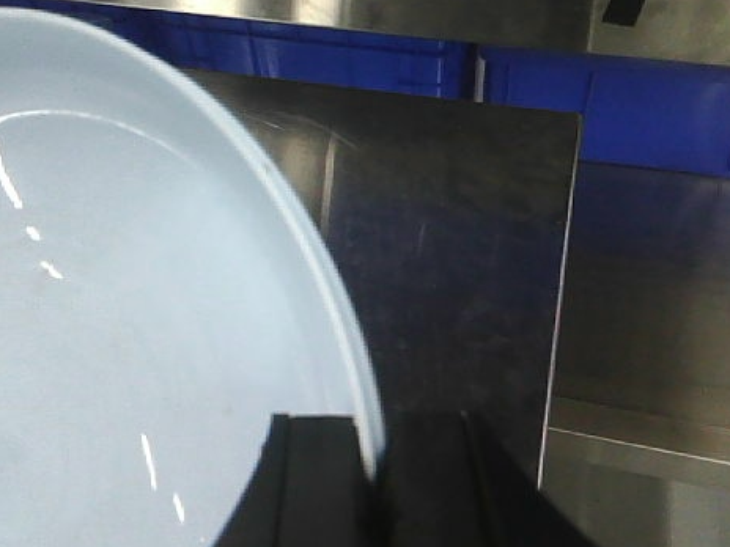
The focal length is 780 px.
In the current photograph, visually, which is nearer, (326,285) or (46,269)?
(326,285)

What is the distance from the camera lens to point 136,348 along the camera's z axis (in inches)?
6.15

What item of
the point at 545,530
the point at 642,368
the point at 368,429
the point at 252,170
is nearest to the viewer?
the point at 545,530

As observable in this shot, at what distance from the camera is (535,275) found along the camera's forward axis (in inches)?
15.62

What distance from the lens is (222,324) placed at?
0.494 ft

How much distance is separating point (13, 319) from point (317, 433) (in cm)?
9.1

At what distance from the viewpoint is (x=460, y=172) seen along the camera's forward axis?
45.0cm

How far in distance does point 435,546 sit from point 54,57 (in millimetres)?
114

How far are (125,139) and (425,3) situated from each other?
13.00 inches

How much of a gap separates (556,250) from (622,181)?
0.621m

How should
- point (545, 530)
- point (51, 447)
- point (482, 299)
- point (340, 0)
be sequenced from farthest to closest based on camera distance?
point (340, 0)
point (482, 299)
point (51, 447)
point (545, 530)

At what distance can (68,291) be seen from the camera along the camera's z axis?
162 mm

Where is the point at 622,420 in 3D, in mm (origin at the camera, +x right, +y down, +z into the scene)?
(248, 142, 756)

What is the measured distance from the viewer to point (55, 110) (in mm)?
161

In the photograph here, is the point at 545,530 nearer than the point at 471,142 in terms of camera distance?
Yes

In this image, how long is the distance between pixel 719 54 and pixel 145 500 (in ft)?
1.270

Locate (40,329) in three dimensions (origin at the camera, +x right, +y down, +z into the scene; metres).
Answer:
(-0.067, 0.012, 0.163)

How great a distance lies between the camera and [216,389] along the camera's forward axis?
5.91 inches

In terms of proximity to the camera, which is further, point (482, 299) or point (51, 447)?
point (482, 299)

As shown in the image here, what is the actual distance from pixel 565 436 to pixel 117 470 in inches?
25.90

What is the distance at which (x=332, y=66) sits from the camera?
93.1 centimetres

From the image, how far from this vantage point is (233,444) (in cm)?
14.7

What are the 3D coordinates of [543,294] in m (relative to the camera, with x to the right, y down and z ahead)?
(0.089, 0.011, 0.387)
